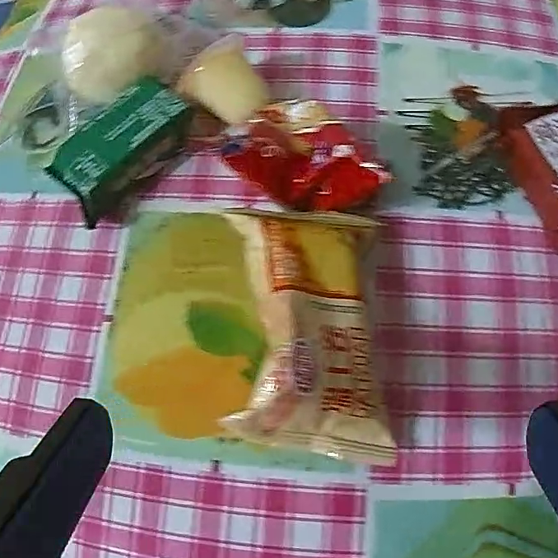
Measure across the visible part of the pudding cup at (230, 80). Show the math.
Physical span ≈ 3.3 cm
Endpoints: (204, 107), (250, 61)
Apparent span = √((250 - 204)² + (107 - 61)²) = 65 px
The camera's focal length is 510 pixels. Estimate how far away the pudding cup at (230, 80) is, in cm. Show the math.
Depth = focal length × physical span / apparent span = 510 × 3.3 / 65 = 25.9 cm
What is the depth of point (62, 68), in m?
0.238
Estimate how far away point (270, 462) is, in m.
0.193
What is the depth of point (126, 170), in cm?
23.1
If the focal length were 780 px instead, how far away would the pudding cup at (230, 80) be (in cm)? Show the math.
Depth = focal length × physical span / apparent span = 780 × 3.3 / 65 = 39.6 cm
